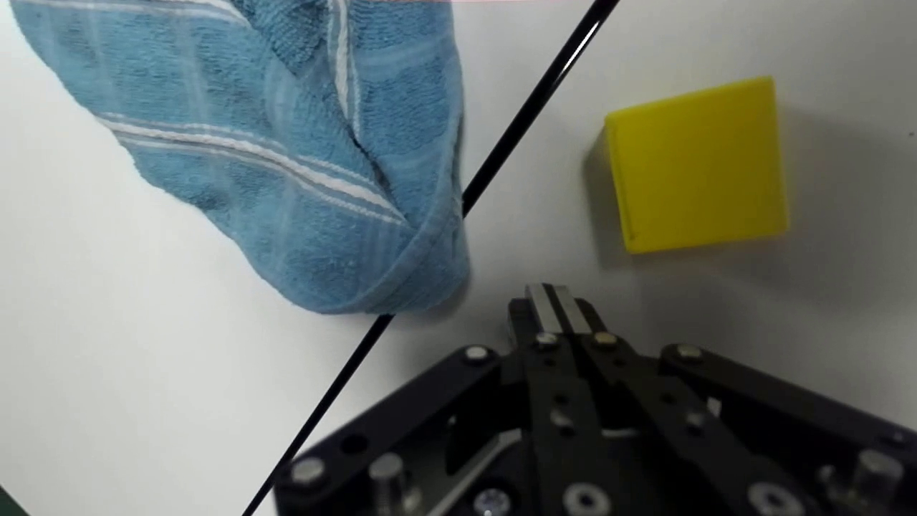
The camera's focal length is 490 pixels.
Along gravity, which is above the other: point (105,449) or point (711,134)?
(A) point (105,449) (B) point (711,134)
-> (B) point (711,134)
